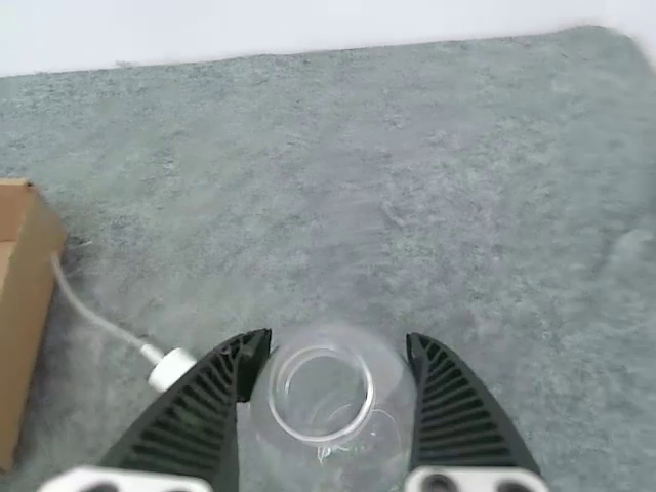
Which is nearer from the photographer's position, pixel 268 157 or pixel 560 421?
pixel 560 421

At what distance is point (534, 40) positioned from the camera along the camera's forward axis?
1.580ft

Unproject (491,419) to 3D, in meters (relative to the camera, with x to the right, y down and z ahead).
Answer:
(0.030, 0.034, 0.090)

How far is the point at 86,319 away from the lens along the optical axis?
0.278 m

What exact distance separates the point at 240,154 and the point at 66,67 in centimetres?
18.7

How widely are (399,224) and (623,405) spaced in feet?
0.580

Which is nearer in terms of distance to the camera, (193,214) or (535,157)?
(193,214)

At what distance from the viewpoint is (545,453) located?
25.7cm

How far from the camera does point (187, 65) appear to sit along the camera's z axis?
1.372 ft

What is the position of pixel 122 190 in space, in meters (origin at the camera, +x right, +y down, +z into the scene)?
(-0.155, -0.041, 0.334)

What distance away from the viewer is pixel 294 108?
1.303 feet

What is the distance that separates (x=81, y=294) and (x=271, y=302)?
0.381 ft

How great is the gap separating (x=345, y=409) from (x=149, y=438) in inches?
1.87

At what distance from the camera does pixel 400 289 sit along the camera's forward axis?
305 millimetres

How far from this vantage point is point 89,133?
362 millimetres

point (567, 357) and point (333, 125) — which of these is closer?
point (567, 357)

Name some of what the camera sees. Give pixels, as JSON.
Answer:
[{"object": "upright clear bottle", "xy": [323, 395]}]

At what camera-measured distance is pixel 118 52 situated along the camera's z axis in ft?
1.382
